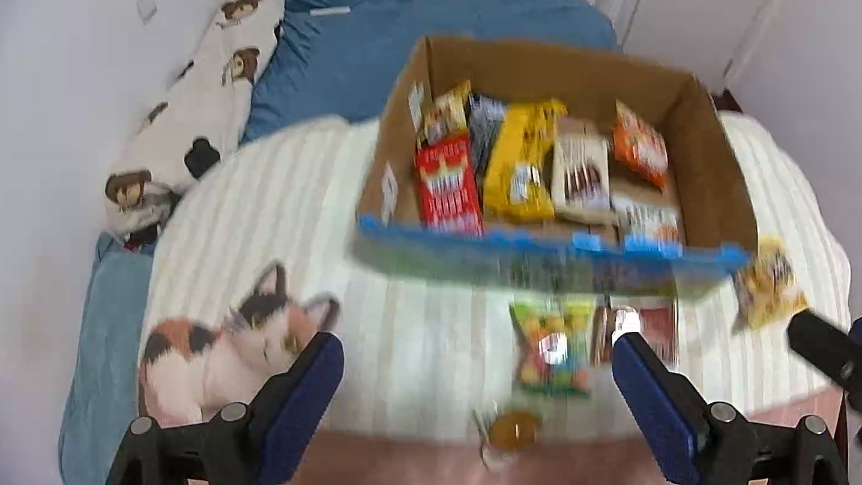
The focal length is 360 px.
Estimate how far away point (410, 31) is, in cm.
116.2
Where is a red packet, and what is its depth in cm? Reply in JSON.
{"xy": [444, 168], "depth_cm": 34.3}
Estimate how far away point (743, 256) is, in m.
0.231
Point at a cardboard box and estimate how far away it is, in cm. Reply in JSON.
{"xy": [557, 255], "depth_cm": 25.0}
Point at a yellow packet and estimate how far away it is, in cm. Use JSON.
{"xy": [514, 190], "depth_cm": 33.6}
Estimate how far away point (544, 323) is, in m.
0.314
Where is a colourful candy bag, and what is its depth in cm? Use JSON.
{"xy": [554, 328], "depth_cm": 31.2}
